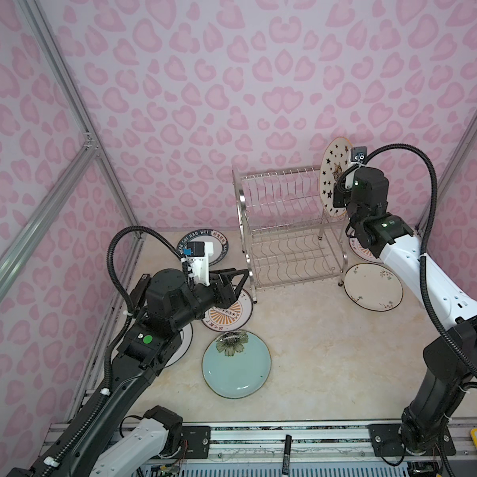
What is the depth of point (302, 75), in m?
0.838
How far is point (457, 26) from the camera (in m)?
0.748
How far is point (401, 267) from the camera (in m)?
0.549
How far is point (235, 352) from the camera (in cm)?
89.4
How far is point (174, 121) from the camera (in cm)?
93.4
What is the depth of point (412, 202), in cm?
117.7
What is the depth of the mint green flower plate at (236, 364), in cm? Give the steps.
Edges: (201, 364), (272, 364)
Real size ≈ 20.6 cm
Apparent size = 272 − 201 = 71 px
Focal length ≈ 300 px
Distance = focal length × real size / apparent size = 300 × 20.6 / 71 = 87.0 cm
